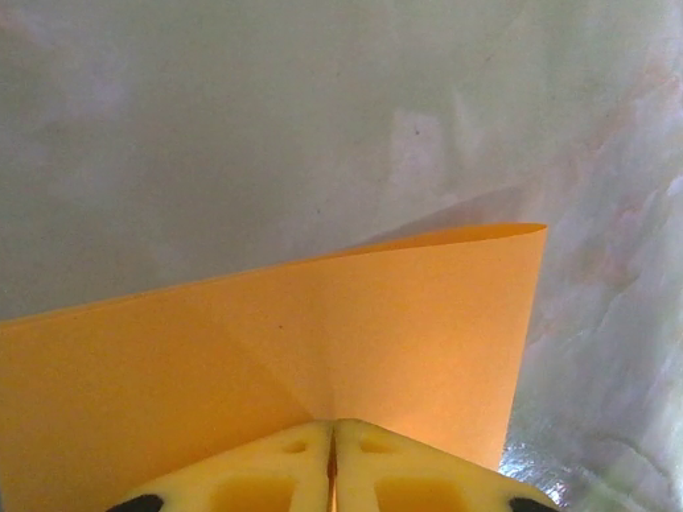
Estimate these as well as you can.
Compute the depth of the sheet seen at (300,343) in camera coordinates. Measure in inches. 3.2in
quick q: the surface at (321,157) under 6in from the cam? yes
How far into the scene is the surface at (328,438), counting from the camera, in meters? 0.082m
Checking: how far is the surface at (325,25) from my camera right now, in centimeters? 7.1cm
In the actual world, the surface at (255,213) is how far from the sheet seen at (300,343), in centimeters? 2.3cm
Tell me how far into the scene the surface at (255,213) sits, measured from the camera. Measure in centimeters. 7.2cm
